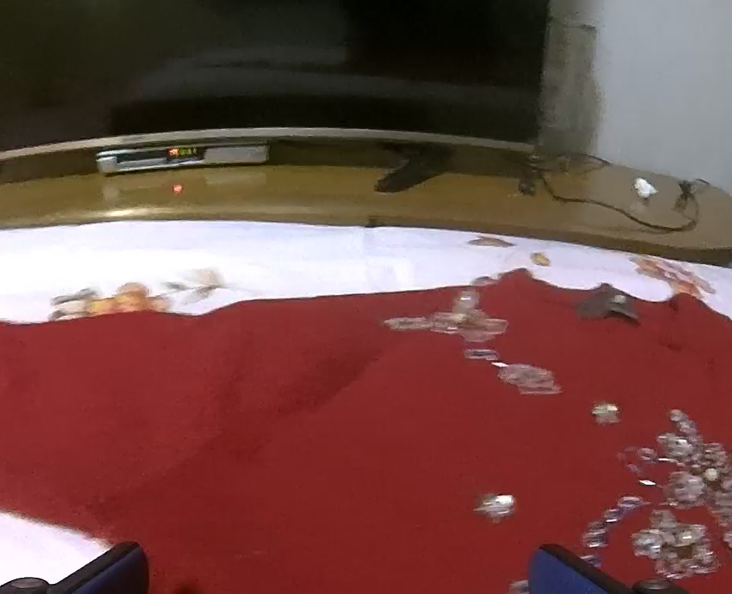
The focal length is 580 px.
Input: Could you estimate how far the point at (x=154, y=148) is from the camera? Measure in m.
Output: approximately 0.856 meters
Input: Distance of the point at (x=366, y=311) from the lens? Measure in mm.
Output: approximately 315 millimeters
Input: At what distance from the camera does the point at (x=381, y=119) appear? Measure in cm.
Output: approximately 83.0 centimeters
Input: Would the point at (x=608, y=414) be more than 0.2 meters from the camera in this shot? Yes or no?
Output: yes
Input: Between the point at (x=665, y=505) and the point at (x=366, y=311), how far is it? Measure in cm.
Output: approximately 18.0 centimeters
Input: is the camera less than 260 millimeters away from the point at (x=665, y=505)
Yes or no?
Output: yes
